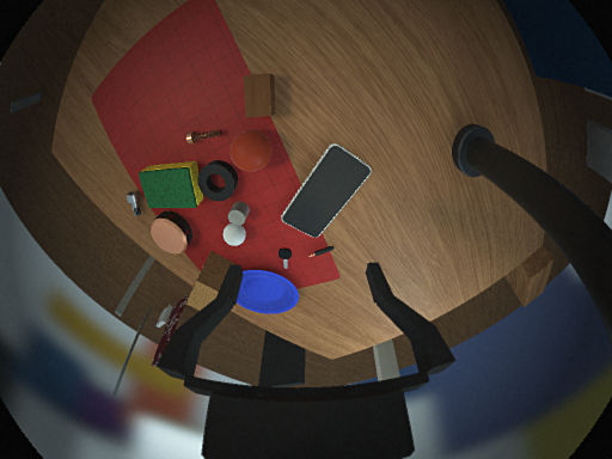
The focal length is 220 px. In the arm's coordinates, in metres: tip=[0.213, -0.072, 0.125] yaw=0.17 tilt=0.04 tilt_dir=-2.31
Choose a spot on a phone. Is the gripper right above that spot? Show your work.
Phone: at (325, 190)
Spot straight below the gripper: (307, 164)
Error right in the picture ≈ 0.028 m
Error up in the picture ≈ -0.039 m
Picture right, in the arm's axes = (cos(yaw), sin(yaw)) = (cos(0.17), sin(0.17)) = (0.986, 0.169)
Picture up, in the arm's axes = (-sin(yaw), cos(yaw)) = (-0.169, 0.986)
Move = error right × picture right + error up × picture up = 0.028 × (0.986, 0.169) + (-0.039) × (-0.169, 0.986) = (0.034, -0.034) m
Target = tip + move = (0.213, -0.072) + (0.034, -0.034) = (0.247, -0.106) m
Distance to move = √(0.034² + (-0.034)²) = 0.048 m
Lined up (within 0.02 m)? 0.048 ≥ 0.02, so no
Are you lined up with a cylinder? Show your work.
Cylinder: at (238, 213)
Spot straight below the gripper: (307, 164)
Error right in the picture ≈ -0.107 m
Error up in the picture ≈ -0.066 m
Picture right, in the arm's axes = (cos(yaw), sin(yaw)) = (cos(0.17), sin(0.17)) = (0.986, 0.169)
Picture up, in the arm's axes = (-sin(yaw), cos(yaw)) = (-0.169, 0.986)
Move = error right × picture right + error up × picture up = -0.107 × (0.986, 0.169) + (-0.066) × (-0.169, 0.986) = (-0.094, -0.083) m
Target = tip + move = (0.213, -0.072) + (-0.094, -0.083) = (0.119, -0.155) m
Distance to move = √((-0.094)² + (-0.083)²) = 0.125 m
Lined up (within 0.02 m)? 0.125 ≥ 0.02, so no
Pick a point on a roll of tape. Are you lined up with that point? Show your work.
Roll of tape: at (210, 187)
Spot straight below the gripper: (307, 164)
Error right in the picture ≈ -0.153 m
Error up in the picture ≈ -0.027 m
Picture right, in the arm's axes = (cos(yaw), sin(yaw)) = (cos(0.17), sin(0.17)) = (0.986, 0.169)
Picture up, in the arm's axes = (-sin(yaw), cos(yaw)) = (-0.169, 0.986)
Move = error right × picture right + error up × picture up = -0.153 × (0.986, 0.169) + (-0.027) × (-0.169, 0.986) = (-0.146, -0.052) m
Target = tip + move = (0.213, -0.072) + (-0.146, -0.052) = (0.067, -0.124) m
Distance to move = √((-0.146)² + (-0.052)²) = 0.155 m
Lined up (within 0.02 m)? 0.155 ≥ 0.02, so no
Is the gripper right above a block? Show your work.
Block: at (259, 95)
Spot straight below the gripper: (307, 164)
Error right in the picture ≈ -0.055 m
Error up in the picture ≈ 0.104 m
Picture right, in the arm's axes = (cos(yaw), sin(yaw)) = (cos(0.17), sin(0.17)) = (0.986, 0.169)
Picture up, in the arm's axes = (-sin(yaw), cos(yaw)) = (-0.169, 0.986)
Move = error right × picture right + error up × picture up = -0.055 × (0.986, 0.169) + 0.104 × (-0.169, 0.986) = (-0.072, 0.093) m
Target = tip + move = (0.213, -0.072) + (-0.072, 0.093) = (0.141, 0.021) m
Distance to move = √((-0.072)² + 0.093²) = 0.118 m
Lined up (within 0.02 m)? 0.118 ≥ 0.02, so no
